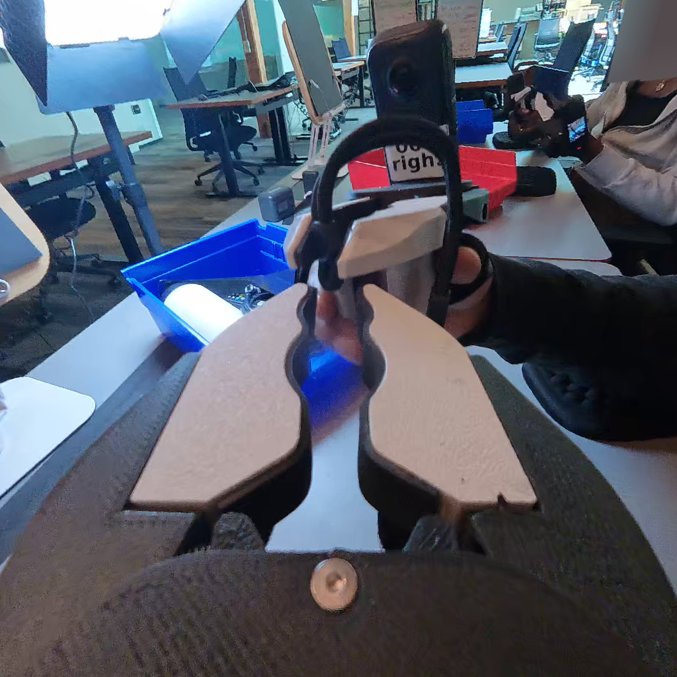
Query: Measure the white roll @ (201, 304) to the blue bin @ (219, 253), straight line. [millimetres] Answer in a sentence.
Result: The distance separating the white roll @ (201, 304) and the blue bin @ (219, 253) is roughly 141mm.
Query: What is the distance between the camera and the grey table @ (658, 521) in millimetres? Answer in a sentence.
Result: By my estimate, the grey table @ (658, 521) is 302mm from the camera.
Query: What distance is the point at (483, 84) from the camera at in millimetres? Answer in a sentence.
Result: The photo places the point at (483, 84) at a depth of 2242mm.
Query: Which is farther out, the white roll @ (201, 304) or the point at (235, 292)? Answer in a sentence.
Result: Between the white roll @ (201, 304) and the point at (235, 292), the more distant from the lens is the point at (235, 292).
